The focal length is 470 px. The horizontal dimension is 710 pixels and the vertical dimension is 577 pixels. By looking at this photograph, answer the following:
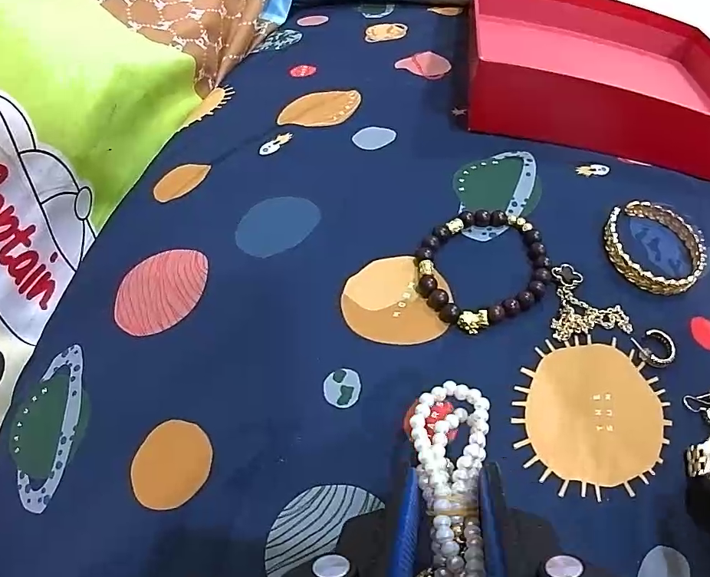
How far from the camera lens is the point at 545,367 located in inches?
6.71

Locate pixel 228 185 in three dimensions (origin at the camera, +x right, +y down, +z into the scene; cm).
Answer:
(-7.0, -5.6, 24.6)

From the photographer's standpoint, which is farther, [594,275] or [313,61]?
[313,61]

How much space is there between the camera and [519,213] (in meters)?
0.22

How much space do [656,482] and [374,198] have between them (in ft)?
0.59

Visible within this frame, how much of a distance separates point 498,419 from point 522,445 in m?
0.01

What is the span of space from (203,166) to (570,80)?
0.21 meters

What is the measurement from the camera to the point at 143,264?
216 millimetres

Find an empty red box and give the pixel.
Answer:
(608, 79)

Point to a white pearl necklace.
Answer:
(452, 438)

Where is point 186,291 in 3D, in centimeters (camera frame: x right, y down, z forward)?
(-7.6, 0.0, 20.2)

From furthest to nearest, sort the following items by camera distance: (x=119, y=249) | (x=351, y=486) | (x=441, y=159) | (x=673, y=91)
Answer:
(x=673, y=91) > (x=441, y=159) > (x=119, y=249) > (x=351, y=486)

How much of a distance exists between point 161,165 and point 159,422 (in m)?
0.17

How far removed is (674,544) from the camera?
122 millimetres

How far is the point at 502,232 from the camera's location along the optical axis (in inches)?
8.47

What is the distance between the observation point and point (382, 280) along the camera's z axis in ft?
0.66

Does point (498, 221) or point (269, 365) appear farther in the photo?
point (498, 221)

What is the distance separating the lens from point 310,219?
225 millimetres

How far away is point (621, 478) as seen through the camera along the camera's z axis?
0.14 m
